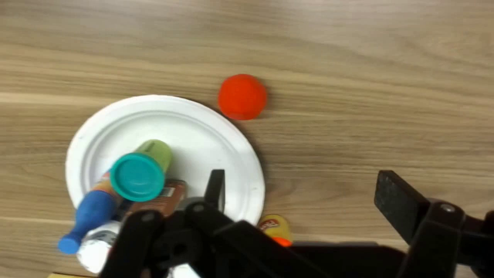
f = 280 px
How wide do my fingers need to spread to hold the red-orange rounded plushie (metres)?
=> 0.044 m
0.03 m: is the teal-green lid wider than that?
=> Yes
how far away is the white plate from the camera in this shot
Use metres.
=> 0.299 m
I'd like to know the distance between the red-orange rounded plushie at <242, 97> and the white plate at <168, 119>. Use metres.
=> 0.096 m
